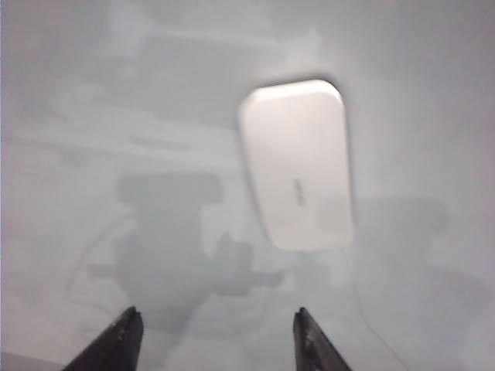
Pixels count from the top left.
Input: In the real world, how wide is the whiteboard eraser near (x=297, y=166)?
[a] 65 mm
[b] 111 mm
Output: a
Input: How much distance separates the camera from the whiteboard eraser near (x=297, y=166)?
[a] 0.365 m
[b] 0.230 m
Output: b
